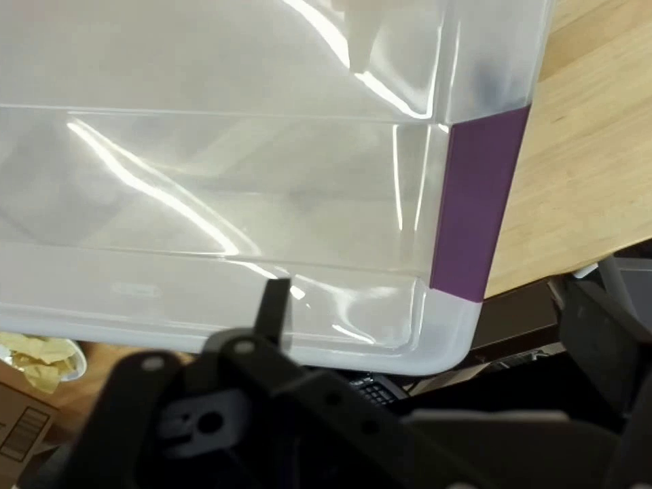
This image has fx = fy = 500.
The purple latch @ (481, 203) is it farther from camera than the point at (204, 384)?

Yes

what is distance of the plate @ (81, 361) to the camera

Close to 66.3 centimetres.

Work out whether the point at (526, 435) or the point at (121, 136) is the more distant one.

The point at (121, 136) is further.

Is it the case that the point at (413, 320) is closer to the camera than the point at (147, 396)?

No

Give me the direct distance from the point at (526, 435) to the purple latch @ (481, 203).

~15.4 centimetres

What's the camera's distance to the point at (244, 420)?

Maybe 11.5 centimetres.

